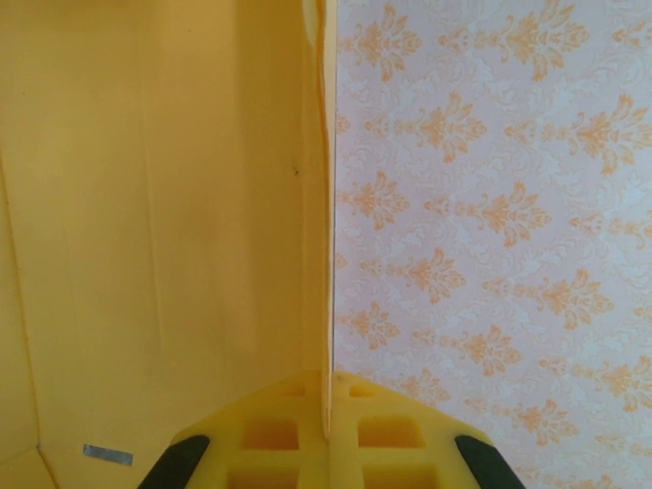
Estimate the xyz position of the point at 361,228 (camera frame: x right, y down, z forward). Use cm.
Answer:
(3.2, -1.3, 41.3)

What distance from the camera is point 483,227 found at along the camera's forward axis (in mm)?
367

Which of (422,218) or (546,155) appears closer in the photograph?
(546,155)

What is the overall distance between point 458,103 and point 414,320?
221 millimetres

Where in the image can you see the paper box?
(154, 204)

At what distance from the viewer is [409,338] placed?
435 mm

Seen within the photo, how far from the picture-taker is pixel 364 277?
0.43 m

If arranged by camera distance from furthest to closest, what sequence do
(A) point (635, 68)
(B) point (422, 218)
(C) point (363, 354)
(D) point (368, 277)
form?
(C) point (363, 354) → (D) point (368, 277) → (B) point (422, 218) → (A) point (635, 68)

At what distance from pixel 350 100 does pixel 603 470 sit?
44.5 centimetres

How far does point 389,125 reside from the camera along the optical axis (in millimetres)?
368

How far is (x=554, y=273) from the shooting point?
35.6 centimetres

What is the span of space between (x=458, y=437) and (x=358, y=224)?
0.35m

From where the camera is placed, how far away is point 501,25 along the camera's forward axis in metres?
0.31

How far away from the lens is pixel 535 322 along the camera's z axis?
0.38 meters

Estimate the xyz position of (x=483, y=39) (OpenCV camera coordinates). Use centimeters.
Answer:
(12.3, -16.3, 31.8)

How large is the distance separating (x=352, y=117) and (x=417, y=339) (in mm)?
241

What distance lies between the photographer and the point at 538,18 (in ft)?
0.99

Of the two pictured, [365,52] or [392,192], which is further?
[392,192]
